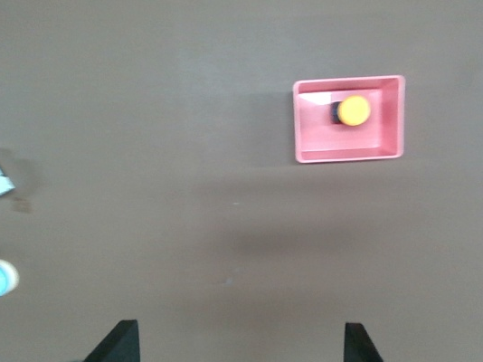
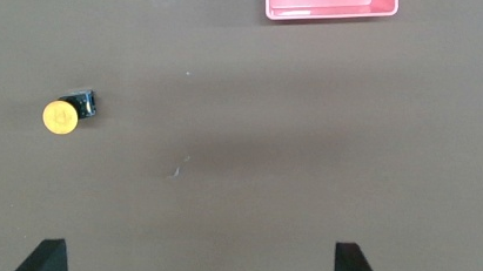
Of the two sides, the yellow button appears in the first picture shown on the right.
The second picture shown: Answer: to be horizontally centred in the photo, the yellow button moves right.
